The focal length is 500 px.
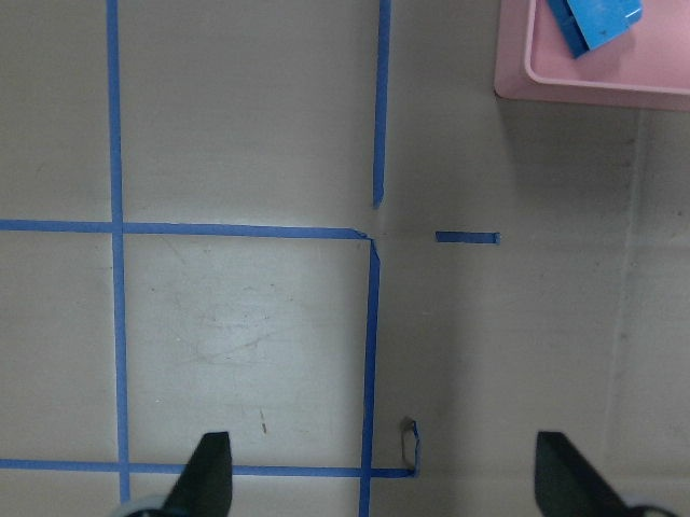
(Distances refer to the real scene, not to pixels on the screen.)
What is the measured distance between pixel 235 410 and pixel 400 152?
0.956 feet

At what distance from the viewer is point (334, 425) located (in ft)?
1.60

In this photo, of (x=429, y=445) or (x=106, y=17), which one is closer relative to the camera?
(x=106, y=17)

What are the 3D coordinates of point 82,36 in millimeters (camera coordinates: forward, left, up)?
(432, 232, 193)

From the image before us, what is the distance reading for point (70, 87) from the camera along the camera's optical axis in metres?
0.44

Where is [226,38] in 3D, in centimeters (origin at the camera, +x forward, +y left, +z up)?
(43.5, 10.7, 19.2)

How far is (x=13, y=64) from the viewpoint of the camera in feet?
1.42

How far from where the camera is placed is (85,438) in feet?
1.58

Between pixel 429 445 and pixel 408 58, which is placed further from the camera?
pixel 429 445

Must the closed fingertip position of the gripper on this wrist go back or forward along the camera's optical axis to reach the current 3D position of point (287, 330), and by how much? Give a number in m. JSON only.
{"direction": "forward", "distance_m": 0.312}

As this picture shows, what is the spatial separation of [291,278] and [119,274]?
159 mm

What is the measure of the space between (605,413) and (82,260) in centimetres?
52.3

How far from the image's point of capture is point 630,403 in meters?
0.49

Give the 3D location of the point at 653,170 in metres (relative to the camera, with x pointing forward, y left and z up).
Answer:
(0.461, -0.282, 0.081)

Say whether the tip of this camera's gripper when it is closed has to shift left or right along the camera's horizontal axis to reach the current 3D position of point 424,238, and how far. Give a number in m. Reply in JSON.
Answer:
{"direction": "right", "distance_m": 0.057}

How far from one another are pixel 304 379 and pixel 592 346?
0.28m

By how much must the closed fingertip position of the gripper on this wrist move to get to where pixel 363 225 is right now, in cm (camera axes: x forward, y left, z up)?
(30.0, -0.1, 8.8)

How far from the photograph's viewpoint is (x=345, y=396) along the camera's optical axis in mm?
483

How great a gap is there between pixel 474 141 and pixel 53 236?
394 millimetres

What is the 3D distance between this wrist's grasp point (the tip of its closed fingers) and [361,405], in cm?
33.5

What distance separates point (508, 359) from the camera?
482mm

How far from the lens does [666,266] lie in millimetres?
473

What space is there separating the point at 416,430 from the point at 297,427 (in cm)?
11.7

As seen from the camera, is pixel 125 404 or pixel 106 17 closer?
pixel 106 17

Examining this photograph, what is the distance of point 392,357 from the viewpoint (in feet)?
1.57
